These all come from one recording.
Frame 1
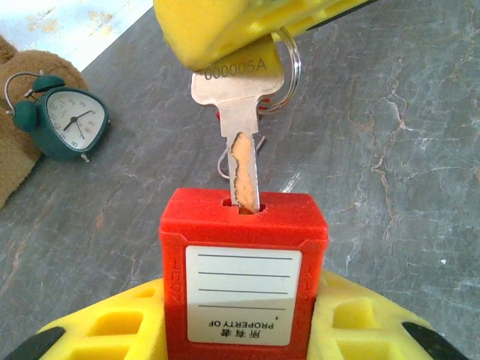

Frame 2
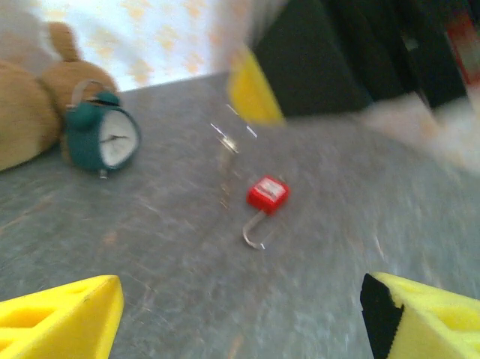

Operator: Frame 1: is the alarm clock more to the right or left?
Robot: left
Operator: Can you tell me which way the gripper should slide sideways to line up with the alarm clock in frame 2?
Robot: left
